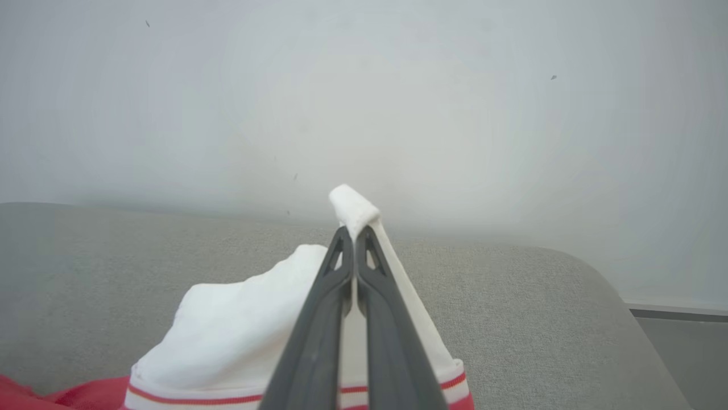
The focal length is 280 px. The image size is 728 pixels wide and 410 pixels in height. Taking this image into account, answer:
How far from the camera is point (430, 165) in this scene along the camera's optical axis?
1.509ft

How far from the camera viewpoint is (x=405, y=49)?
0.36 metres

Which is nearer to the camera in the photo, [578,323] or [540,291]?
[578,323]

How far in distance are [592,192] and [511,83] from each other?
0.794 ft

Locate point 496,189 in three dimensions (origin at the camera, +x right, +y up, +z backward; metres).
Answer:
(0.226, 0.064, -0.475)

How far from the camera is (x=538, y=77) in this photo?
363mm

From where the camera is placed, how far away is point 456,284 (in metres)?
0.34

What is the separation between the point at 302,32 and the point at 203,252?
1.043 feet

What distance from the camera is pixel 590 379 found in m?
0.26

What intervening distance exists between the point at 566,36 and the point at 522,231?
1.029 feet

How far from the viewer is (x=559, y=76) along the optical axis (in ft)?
1.18

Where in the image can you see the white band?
(239, 324)

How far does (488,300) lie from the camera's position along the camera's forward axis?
32.2 cm

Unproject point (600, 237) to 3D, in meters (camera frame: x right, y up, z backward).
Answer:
(0.442, -0.019, -0.511)

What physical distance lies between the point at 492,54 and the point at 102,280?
556 millimetres

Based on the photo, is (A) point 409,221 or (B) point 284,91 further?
(A) point 409,221

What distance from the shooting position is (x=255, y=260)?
0.36 metres

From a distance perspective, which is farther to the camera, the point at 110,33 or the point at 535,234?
the point at 535,234
